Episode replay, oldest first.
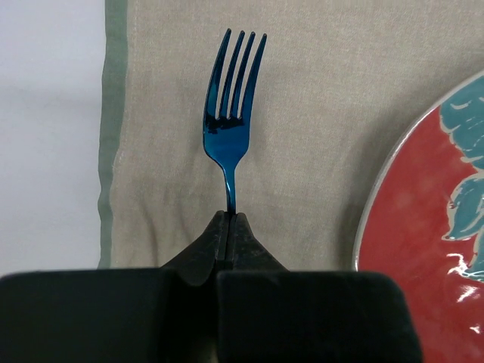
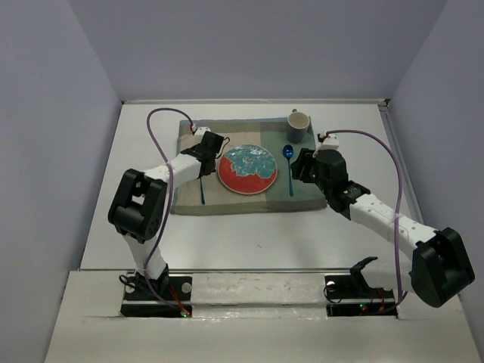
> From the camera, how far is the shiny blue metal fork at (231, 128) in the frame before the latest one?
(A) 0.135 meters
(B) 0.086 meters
(A)
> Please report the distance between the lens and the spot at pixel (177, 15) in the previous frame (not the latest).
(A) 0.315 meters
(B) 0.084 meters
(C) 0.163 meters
(C)
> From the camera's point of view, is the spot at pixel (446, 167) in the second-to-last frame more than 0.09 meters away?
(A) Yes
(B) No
(A)
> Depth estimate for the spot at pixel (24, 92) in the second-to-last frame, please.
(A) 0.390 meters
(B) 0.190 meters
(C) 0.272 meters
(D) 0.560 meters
(B)
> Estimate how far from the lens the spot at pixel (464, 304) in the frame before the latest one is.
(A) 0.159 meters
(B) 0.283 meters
(A)
